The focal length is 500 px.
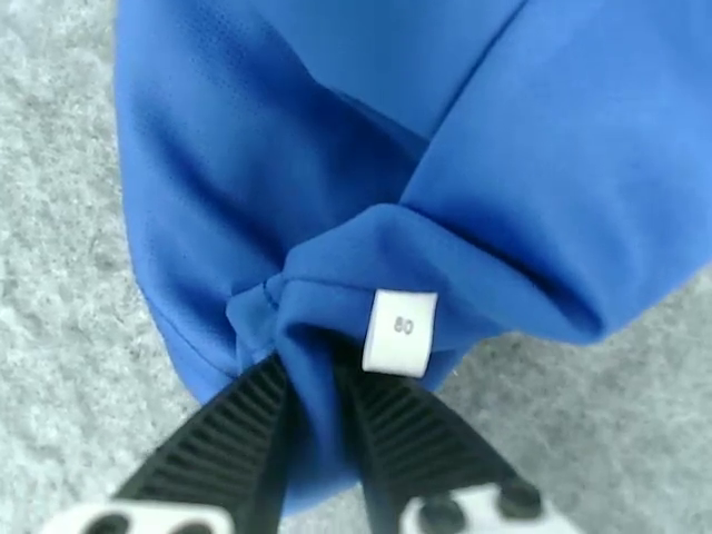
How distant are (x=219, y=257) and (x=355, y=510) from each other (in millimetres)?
92

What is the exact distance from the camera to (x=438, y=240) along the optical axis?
11.0 cm

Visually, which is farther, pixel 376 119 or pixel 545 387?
pixel 545 387

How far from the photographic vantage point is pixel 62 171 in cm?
14.1

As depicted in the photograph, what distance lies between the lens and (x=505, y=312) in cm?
11.4

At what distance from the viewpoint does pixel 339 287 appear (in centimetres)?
11.4

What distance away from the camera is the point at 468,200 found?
0.378 feet

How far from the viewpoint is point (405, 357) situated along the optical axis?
0.11 metres

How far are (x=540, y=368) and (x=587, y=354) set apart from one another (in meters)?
0.01

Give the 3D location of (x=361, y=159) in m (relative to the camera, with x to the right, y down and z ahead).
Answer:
(0.002, -0.028, 0.127)

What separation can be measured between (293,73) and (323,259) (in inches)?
1.82

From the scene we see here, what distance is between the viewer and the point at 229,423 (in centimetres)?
9.7

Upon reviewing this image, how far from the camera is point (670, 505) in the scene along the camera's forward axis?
153mm

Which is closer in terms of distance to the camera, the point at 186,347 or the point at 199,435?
the point at 199,435

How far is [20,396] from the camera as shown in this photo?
158 mm

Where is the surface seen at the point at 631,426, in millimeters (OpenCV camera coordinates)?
(82, 46, 148)

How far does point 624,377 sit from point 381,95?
105 mm

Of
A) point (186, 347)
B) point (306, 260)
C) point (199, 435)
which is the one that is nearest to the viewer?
point (199, 435)

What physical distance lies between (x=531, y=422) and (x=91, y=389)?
134 millimetres

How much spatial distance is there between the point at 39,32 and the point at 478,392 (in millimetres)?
157

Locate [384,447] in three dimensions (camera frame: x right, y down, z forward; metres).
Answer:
(0.006, 0.033, 0.092)

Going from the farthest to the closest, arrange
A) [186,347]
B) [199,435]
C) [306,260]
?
1. [186,347]
2. [306,260]
3. [199,435]

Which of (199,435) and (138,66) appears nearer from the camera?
(199,435)
